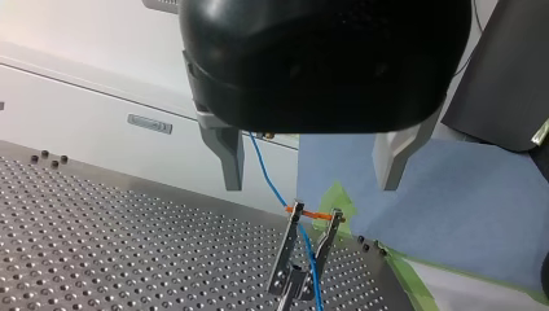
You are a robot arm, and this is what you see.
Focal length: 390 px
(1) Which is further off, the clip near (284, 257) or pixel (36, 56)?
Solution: I'd go with pixel (36, 56).
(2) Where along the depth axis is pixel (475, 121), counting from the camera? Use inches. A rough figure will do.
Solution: Its depth is about 47 inches.
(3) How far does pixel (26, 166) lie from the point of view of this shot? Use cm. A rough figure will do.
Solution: Maybe 56 centimeters.
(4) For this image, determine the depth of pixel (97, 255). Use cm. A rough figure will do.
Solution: Maybe 41 centimeters.
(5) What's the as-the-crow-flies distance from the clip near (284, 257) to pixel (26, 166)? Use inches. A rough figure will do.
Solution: They're about 19 inches apart.
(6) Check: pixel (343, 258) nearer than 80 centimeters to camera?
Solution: yes
